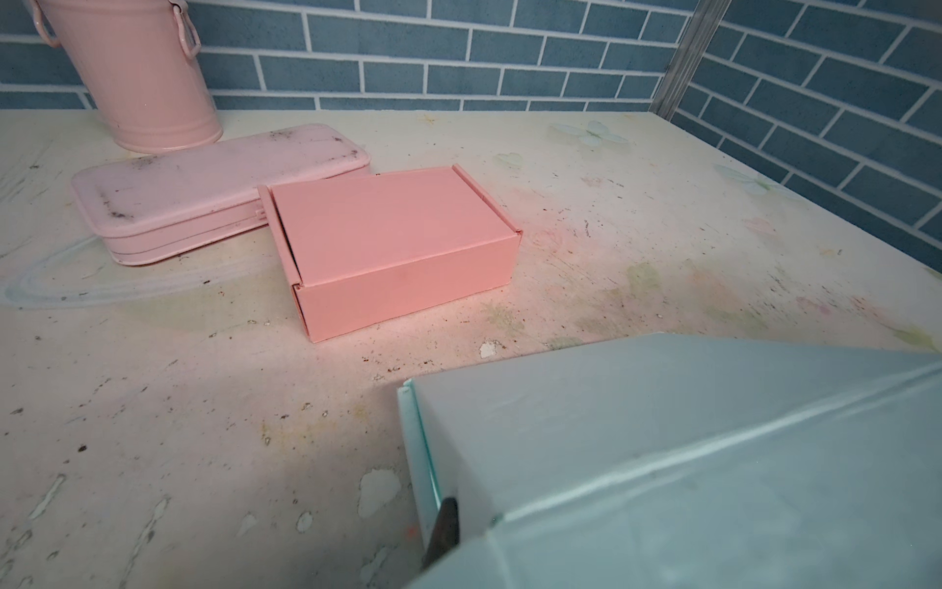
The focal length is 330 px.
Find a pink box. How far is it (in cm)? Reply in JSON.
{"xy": [397, 242], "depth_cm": 20.8}
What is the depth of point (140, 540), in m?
0.134
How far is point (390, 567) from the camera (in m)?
0.138
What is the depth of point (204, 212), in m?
0.230
